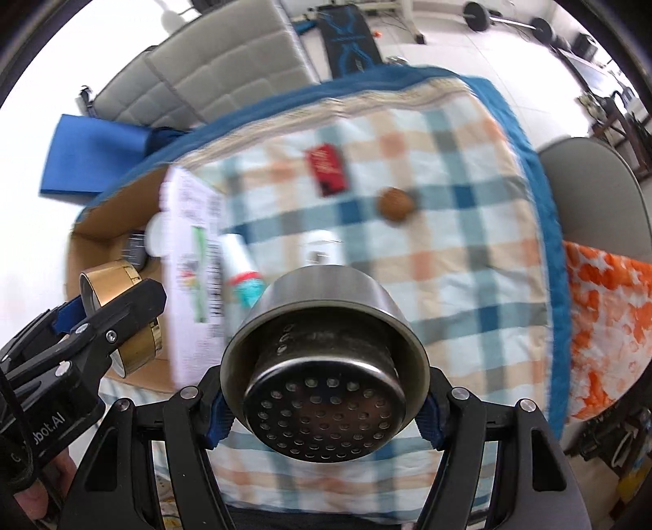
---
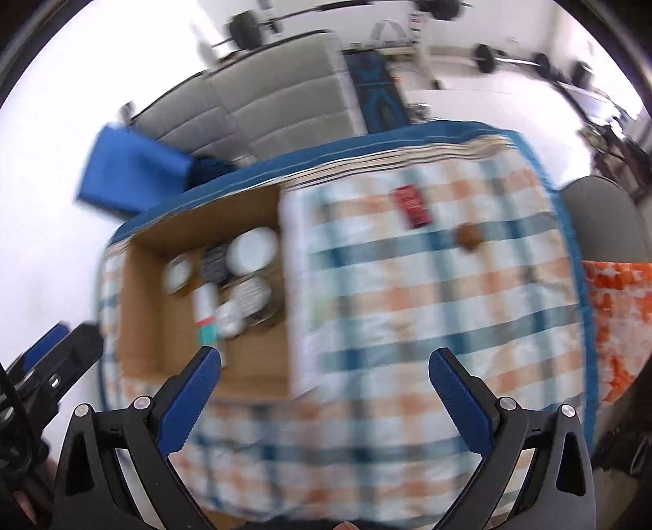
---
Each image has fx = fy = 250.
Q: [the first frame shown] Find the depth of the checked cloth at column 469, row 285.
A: 234 millimetres.
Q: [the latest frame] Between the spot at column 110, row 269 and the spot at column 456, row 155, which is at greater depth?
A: The spot at column 110, row 269.
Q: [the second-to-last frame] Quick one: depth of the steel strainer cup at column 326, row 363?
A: 62 millimetres.
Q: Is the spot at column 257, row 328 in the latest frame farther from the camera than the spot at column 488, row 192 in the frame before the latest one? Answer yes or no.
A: Yes.
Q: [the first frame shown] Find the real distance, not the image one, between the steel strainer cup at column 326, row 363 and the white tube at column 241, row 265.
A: 246 millimetres.
